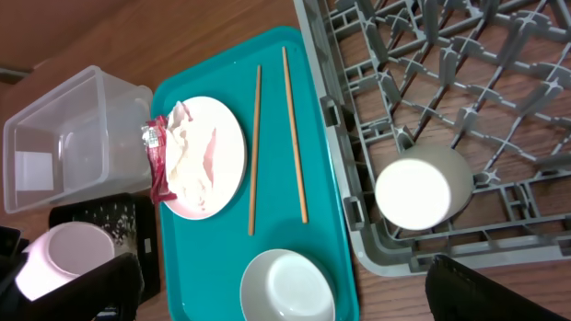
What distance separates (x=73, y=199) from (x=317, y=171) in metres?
0.443

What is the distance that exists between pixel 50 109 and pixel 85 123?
73 millimetres

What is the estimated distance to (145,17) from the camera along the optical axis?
0.565 meters

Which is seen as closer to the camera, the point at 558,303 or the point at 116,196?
the point at 558,303

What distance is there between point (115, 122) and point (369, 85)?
371 mm

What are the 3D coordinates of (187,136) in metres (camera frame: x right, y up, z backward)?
(-0.150, 0.037, -0.456)

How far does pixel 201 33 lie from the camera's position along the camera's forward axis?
1.623 feet

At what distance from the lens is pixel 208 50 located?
0.484 meters

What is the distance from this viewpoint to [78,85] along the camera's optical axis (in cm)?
48.5

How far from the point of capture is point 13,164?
0.572m

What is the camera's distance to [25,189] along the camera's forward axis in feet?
1.898

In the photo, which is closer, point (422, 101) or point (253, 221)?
point (422, 101)

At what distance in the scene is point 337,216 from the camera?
0.364m

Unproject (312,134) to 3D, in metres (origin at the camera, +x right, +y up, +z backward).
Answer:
(0.035, 0.033, -0.388)

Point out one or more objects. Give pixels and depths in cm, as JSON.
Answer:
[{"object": "crumpled tissue", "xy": [187, 143], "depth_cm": 45.1}]

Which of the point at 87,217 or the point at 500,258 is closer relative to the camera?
the point at 500,258

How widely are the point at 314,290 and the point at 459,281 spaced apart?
0.315 metres

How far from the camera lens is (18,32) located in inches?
25.27
